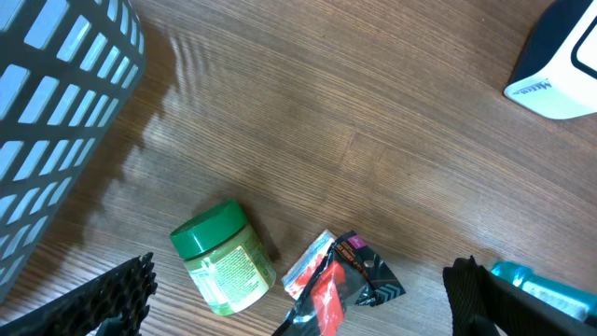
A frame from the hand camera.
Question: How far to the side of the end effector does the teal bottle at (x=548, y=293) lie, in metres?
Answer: It comes to 0.263 m right.

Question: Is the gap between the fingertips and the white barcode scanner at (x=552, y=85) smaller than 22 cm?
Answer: no

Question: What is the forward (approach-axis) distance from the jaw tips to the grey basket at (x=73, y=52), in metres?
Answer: 0.095 m from the fingertips.

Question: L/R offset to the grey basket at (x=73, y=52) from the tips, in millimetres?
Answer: 116 mm left.

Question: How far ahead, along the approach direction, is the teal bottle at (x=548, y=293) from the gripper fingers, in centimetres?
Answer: Around 15.5 cm to go.

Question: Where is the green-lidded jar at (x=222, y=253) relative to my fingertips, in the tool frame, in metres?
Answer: Move 0.061 m left, 0.097 m down and 0.119 m forward.

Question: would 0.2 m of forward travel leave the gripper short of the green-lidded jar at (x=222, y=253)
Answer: no

